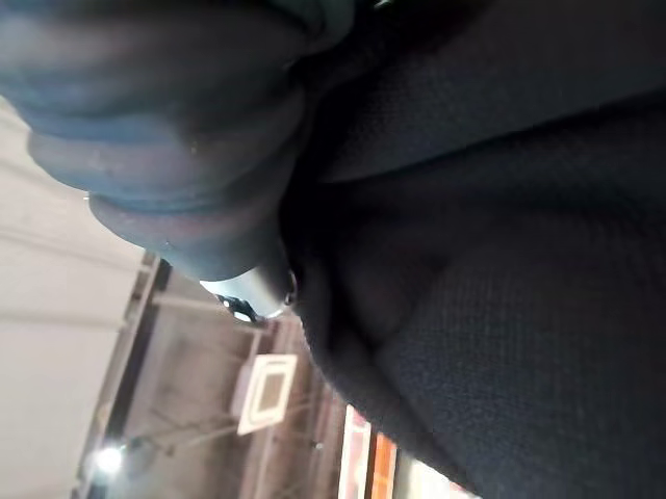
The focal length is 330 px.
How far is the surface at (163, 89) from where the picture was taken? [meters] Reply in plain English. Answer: From the lens, the surface at (163, 89) is about 0.048 m away.
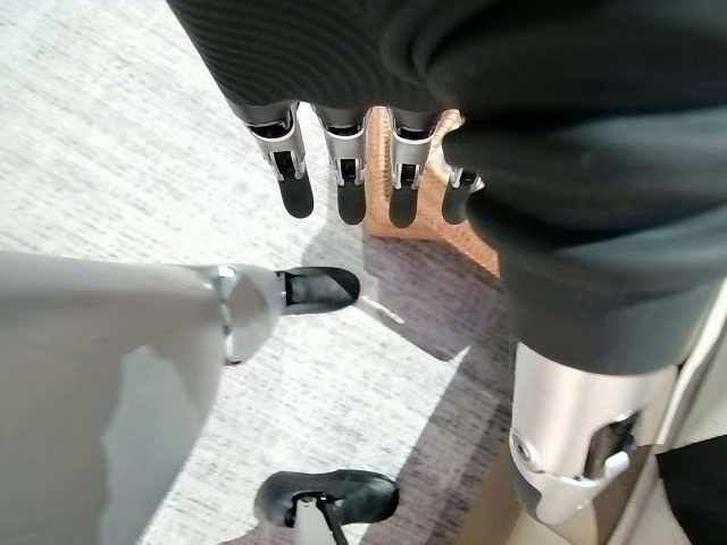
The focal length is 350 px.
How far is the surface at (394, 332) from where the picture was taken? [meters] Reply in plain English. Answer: From the lens, the surface at (394, 332) is about 0.573 m away.
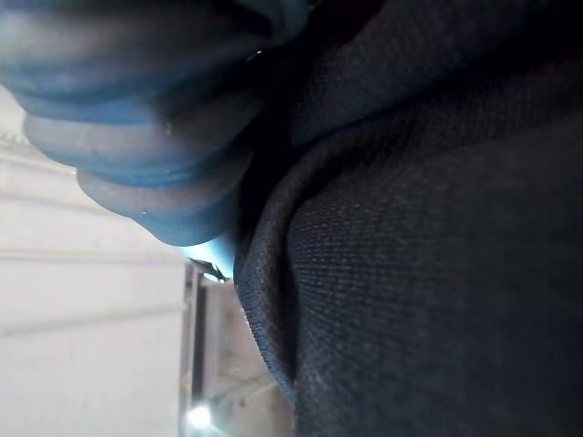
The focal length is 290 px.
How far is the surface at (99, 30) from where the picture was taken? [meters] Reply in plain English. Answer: From the lens, the surface at (99, 30) is about 0.035 m away.
